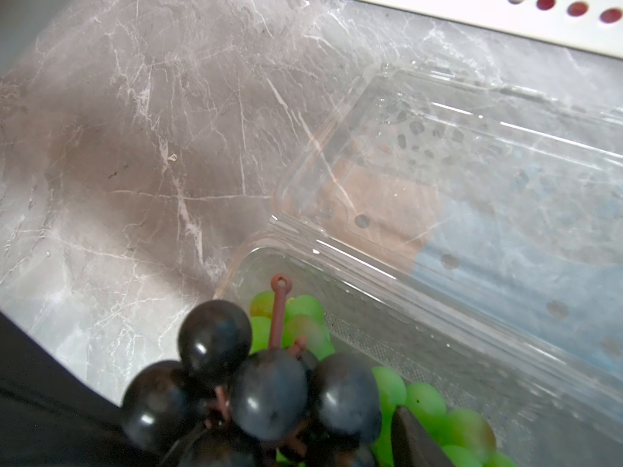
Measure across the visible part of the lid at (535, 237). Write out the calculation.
Physical size ≈ 12.4 cm
Opposite edges: (495, 321), (597, 111)
Size in pixels = √((597 - 495)² + (321 - 111)²) = 233 px
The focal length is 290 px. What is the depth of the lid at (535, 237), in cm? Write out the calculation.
Depth = focal length × physical size / size in pixels = 290 × 12.4 / 233 = 15.4 cm
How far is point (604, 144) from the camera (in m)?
0.158
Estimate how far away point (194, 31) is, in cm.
25.5
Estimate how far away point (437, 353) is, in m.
0.156
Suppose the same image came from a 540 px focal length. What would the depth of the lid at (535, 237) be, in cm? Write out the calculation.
Depth = focal length × physical size / size in pixels = 540 × 12.4 / 233 = 28.7 cm
